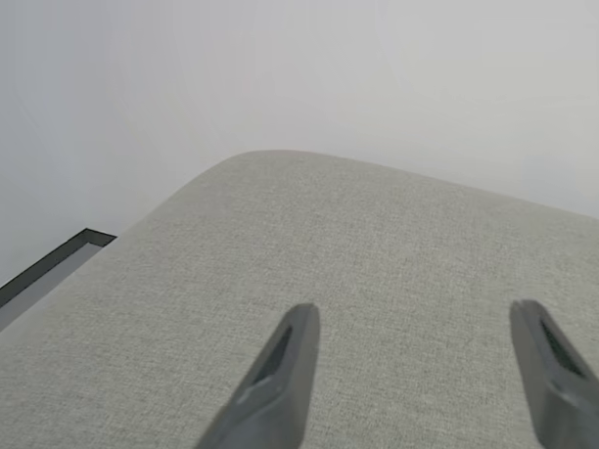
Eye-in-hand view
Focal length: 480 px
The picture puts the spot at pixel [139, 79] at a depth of 30 inches.
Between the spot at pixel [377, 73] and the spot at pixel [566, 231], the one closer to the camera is the spot at pixel [566, 231].
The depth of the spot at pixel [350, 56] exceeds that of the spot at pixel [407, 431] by 15 inches.
